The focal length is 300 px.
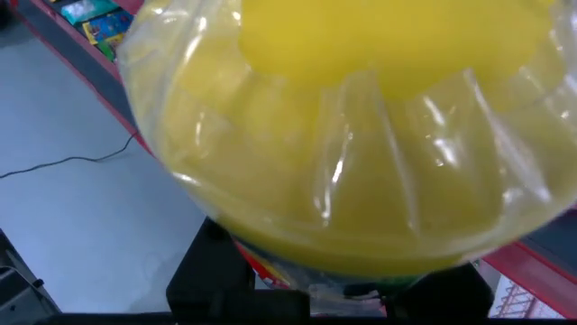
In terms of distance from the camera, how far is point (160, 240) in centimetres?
122.9

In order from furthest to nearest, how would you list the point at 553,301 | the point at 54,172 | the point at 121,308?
the point at 54,172 → the point at 121,308 → the point at 553,301

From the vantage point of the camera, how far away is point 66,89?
165.4 cm

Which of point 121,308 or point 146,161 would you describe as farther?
point 146,161

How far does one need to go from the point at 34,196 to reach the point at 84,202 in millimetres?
243

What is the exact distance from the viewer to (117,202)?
132.2 centimetres

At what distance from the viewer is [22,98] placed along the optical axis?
5.360ft

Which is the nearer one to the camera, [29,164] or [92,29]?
[92,29]

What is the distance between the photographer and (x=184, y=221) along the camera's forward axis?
49.62 inches

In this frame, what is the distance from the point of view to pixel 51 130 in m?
1.523

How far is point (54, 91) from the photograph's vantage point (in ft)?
5.414

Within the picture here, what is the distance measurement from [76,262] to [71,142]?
0.622 meters

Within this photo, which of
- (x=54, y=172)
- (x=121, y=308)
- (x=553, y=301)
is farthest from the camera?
(x=54, y=172)

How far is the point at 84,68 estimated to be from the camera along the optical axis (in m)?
1.596

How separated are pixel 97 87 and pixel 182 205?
811 mm

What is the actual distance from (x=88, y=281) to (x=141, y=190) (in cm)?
39.7

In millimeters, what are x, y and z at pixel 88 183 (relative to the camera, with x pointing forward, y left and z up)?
(1373, 922, -84)

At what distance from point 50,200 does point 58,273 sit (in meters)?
0.350

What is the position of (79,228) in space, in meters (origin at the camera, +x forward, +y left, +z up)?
(1.269, 0.890, -0.270)

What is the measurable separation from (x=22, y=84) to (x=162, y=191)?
3.832ft

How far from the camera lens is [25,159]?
4.750 ft

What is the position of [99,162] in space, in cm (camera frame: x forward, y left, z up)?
(142.8, 90.8, 1.6)

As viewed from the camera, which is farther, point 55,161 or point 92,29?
point 55,161
